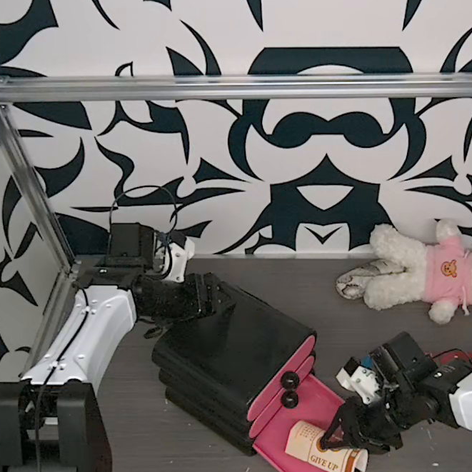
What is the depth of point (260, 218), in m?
1.195
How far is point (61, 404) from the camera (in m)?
0.492
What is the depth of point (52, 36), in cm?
88.5
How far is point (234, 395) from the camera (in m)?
0.808
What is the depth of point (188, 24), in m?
0.881
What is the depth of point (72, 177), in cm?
110.4
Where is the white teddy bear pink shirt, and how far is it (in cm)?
(445, 275), 108.8 cm
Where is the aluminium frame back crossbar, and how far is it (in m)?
(113, 84), 0.945 m
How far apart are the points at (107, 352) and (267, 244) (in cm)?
69.1
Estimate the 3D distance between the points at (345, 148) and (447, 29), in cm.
27.2
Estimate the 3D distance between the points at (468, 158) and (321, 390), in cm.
55.3
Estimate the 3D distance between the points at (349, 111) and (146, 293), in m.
0.539
